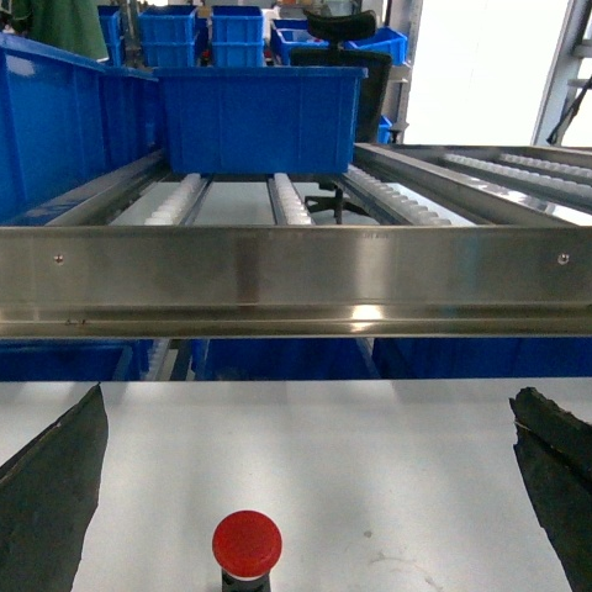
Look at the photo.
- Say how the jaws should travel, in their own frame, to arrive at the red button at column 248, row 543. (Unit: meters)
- left 0.016 metres, down 0.177 metres, forward 0.091 metres
